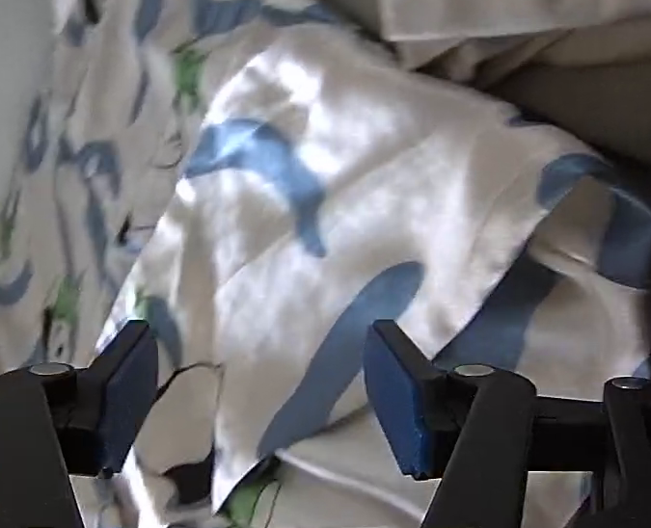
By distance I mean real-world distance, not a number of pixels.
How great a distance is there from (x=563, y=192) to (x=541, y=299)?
0.107 ft

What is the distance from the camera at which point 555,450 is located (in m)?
0.089

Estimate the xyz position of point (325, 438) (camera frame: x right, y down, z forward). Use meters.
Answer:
(0.001, 0.056, 0.225)

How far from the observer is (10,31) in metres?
0.611

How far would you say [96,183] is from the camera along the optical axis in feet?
1.565

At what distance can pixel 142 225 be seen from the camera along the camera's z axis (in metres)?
0.393

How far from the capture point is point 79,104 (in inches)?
19.42

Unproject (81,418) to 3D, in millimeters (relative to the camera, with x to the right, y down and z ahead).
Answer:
(-32, 21, 91)

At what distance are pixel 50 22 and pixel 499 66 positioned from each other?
54.5cm

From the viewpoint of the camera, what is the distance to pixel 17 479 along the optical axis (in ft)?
0.224

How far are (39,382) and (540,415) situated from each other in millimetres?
66

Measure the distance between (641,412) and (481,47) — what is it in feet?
0.410

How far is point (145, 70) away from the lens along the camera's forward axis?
1.403 ft

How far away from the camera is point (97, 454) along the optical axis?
0.299 ft

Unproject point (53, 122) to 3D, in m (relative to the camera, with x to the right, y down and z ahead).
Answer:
(-0.226, -0.115, 0.561)

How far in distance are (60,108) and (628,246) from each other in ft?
1.635

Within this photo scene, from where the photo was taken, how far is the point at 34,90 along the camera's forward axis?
65.1 cm
